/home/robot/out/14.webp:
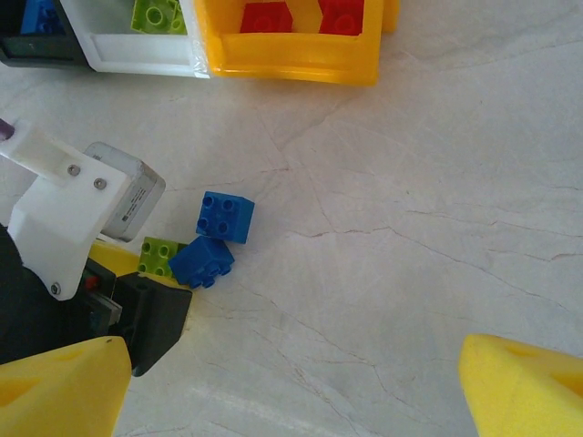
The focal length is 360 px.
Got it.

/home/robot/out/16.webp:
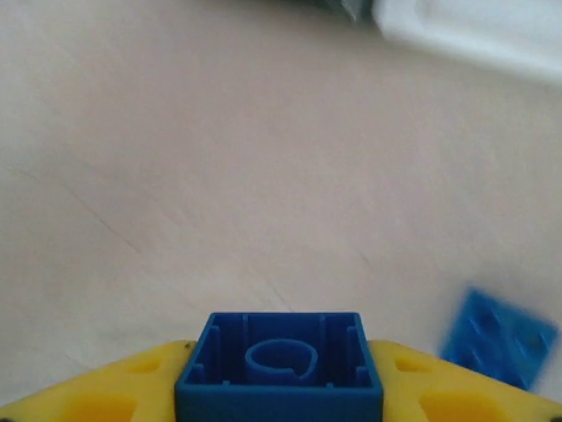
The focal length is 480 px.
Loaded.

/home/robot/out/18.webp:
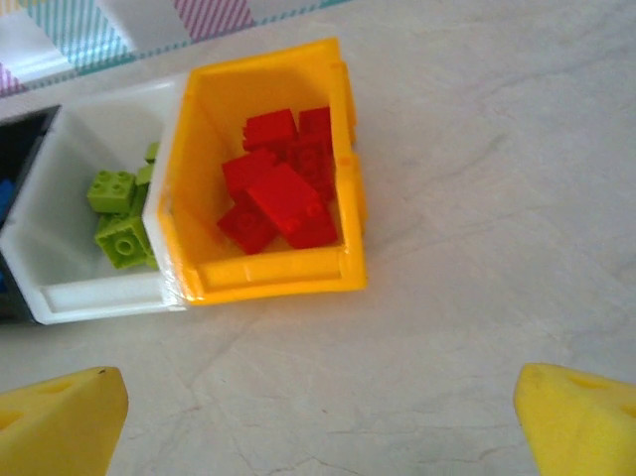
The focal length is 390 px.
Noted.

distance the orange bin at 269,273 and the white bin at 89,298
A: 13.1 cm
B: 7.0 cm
A

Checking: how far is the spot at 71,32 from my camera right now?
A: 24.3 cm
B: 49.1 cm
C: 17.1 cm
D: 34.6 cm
B

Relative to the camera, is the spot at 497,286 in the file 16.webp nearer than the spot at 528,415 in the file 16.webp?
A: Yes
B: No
B

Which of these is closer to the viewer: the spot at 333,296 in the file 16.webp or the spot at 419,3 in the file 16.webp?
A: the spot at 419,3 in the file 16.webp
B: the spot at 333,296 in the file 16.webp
A

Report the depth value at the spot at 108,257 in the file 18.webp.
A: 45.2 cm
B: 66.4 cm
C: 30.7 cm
C

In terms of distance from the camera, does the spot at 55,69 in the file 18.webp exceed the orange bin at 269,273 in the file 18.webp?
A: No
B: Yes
B

